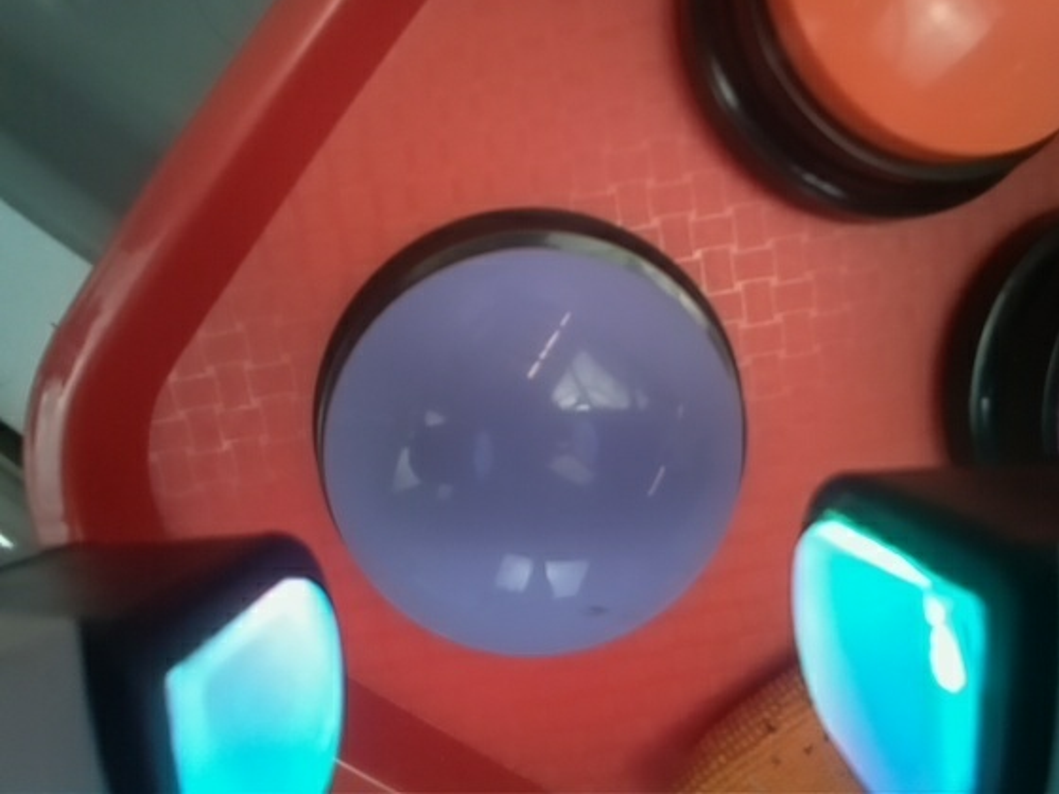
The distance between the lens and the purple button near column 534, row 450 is 10 centimeters.
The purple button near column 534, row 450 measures 7 centimeters across.
